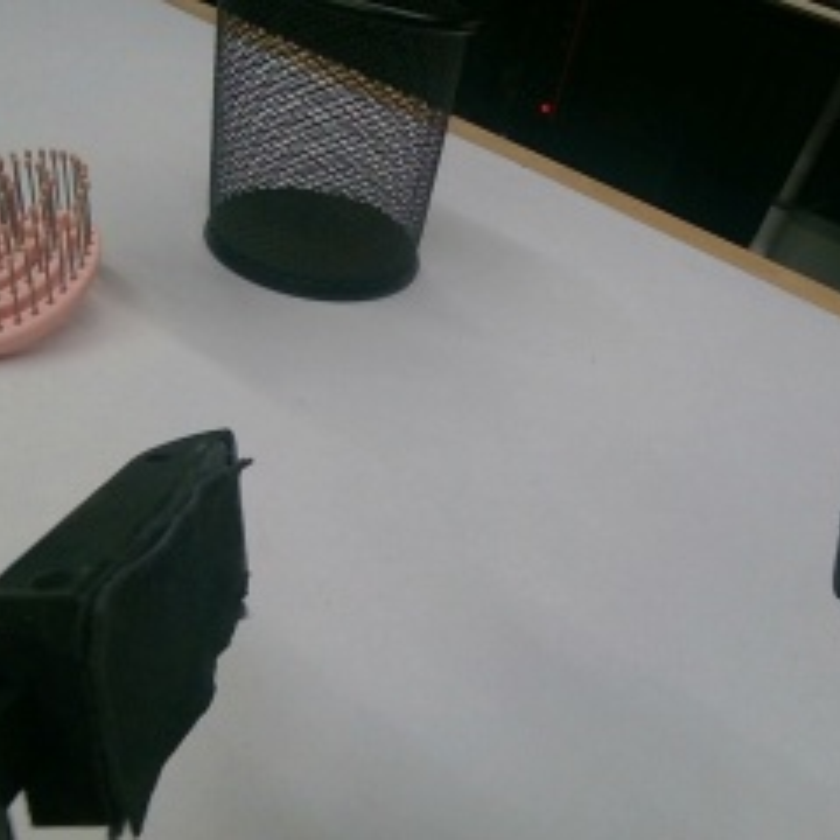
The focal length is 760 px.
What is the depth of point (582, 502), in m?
0.22
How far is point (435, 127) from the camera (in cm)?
26.0
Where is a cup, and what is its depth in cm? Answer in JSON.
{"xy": [330, 159], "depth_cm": 24.6}
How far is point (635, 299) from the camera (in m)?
0.34
